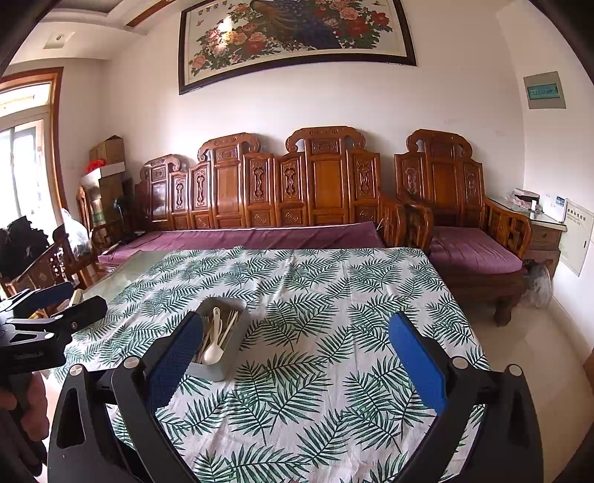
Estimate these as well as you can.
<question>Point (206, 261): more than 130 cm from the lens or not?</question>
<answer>No.</answer>
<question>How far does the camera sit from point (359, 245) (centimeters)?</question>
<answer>Roughly 113 cm.</answer>
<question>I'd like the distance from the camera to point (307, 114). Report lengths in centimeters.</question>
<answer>Roughly 134 cm.</answer>
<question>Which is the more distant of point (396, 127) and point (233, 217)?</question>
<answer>Point (233, 217).</answer>
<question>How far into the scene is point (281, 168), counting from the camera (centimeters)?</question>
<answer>Roughly 146 cm.</answer>
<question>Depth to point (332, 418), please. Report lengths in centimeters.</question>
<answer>Roughly 29 cm.</answer>
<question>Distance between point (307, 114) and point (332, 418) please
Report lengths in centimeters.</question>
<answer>Roughly 158 cm.</answer>
